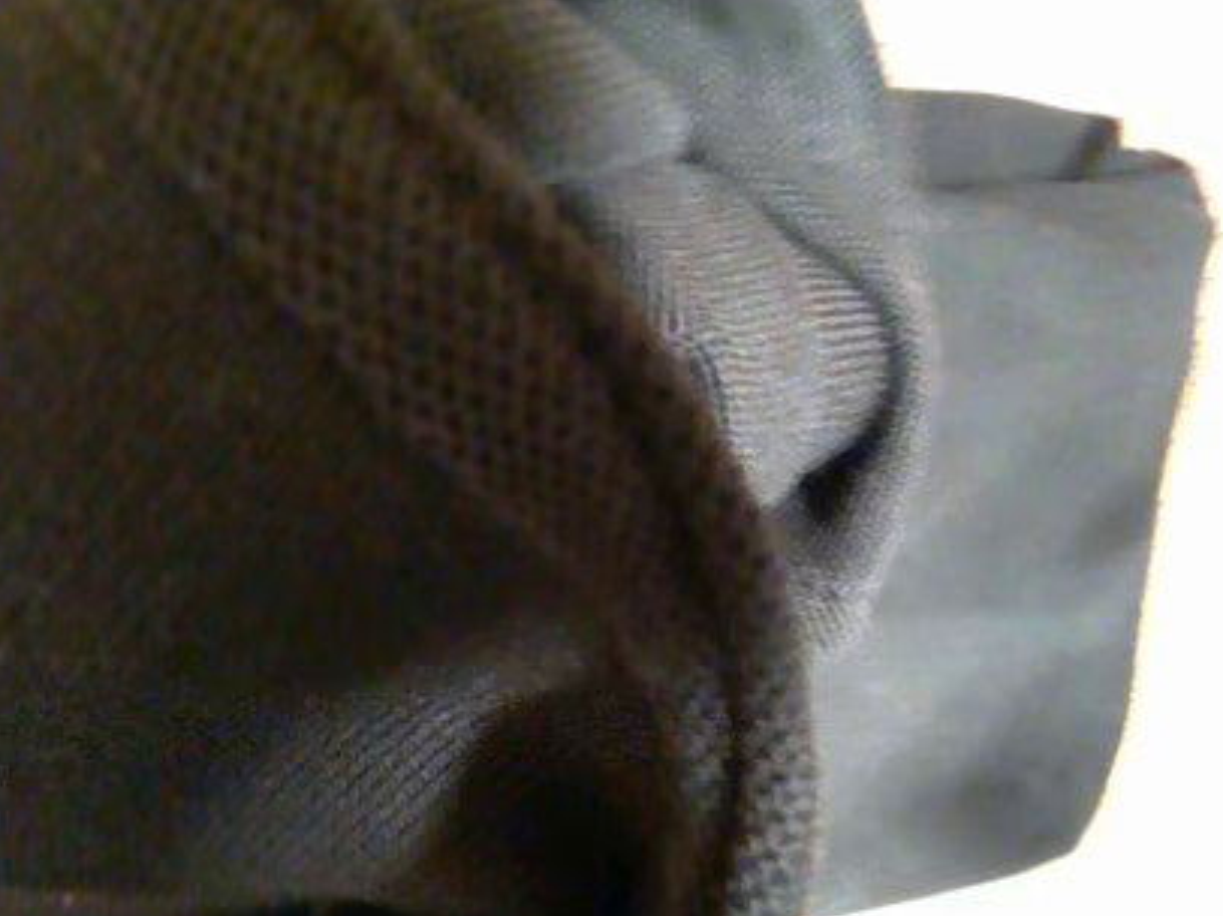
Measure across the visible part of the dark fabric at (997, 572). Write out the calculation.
Actual size ≈ 18.4 cm
Endpoints: (954, 887), (1061, 111)
Apparent size = sqrt((1061 - 954)^2 + (887 - 111)^2) = 783 px
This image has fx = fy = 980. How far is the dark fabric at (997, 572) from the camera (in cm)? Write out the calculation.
Depth = focal length * actual size / apparent size = 980 * 18.4 / 783 = 23.0 cm
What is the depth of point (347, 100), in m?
0.061
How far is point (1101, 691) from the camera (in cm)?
24.5
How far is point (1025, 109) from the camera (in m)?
0.186
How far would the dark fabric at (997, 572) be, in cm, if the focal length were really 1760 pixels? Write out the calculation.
Depth = focal length * actual size / apparent size = 1760 * 18.4 / 783 = 41.4 cm
